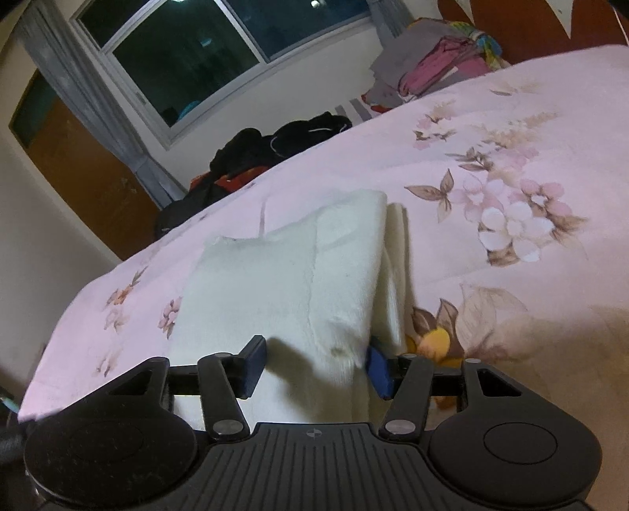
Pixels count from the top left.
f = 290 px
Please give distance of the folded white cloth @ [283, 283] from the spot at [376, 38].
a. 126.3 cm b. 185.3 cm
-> b.
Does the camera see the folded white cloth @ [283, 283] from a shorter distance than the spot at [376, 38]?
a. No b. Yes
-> b.
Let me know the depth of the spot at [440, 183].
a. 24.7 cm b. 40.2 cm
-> a.
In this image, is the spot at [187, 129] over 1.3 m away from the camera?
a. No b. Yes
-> b.
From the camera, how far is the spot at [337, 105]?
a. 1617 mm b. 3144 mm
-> a.
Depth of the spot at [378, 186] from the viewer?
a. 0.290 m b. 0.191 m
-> a.
